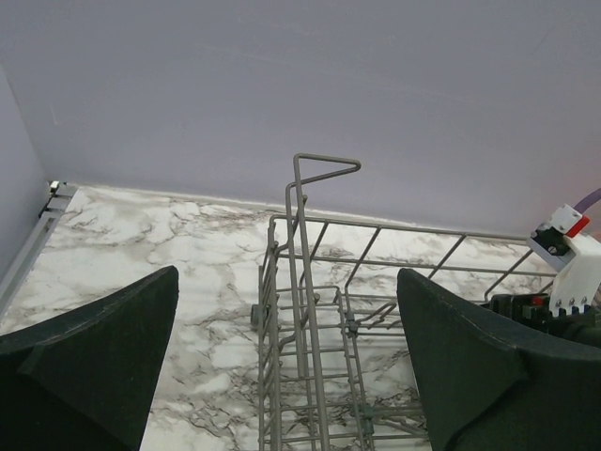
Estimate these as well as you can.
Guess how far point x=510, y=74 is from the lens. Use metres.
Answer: 0.485 metres.
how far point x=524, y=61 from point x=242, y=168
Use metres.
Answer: 0.415 metres.
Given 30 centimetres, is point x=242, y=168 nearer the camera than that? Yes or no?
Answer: No.
